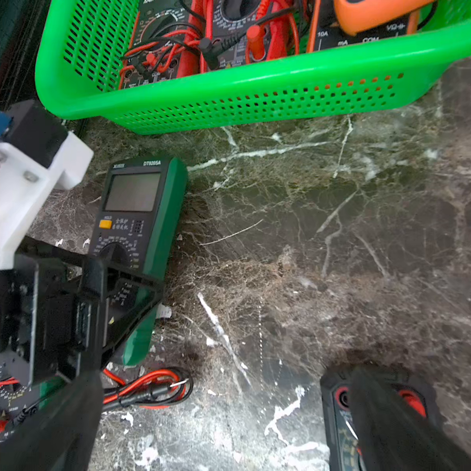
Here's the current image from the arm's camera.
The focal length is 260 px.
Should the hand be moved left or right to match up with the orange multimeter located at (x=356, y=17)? right
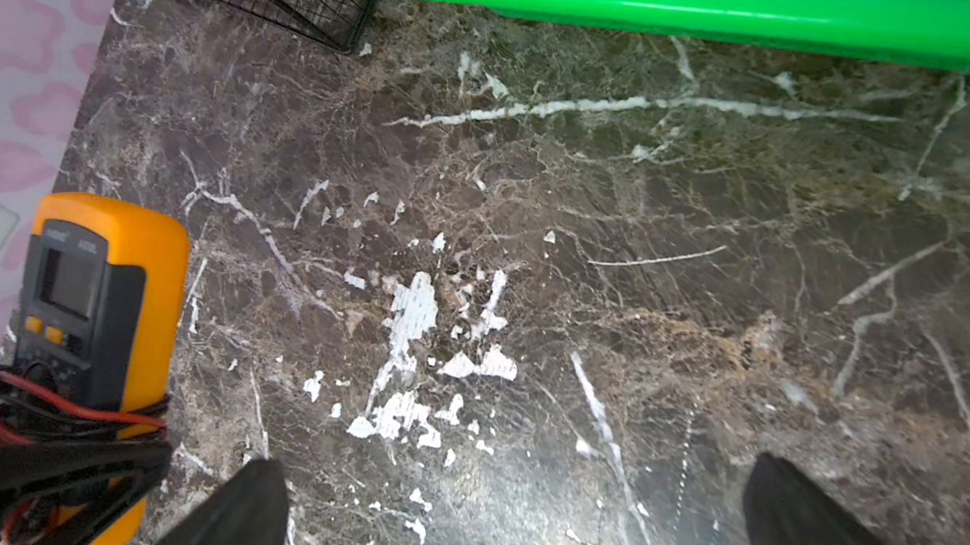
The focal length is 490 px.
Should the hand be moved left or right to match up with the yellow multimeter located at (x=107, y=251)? left
